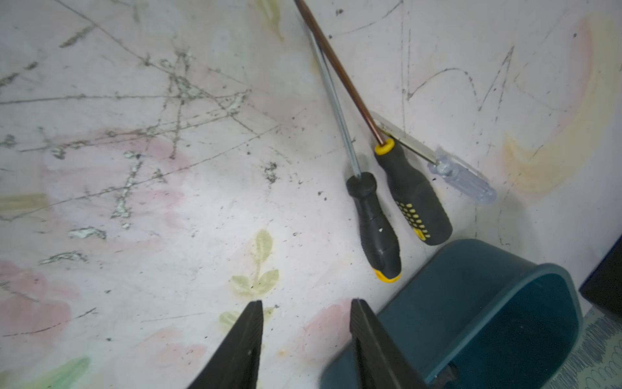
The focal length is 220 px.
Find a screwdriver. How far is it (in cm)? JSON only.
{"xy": [379, 238], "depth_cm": 15.8}
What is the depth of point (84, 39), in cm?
10.4
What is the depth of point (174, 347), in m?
0.16
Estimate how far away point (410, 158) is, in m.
0.17
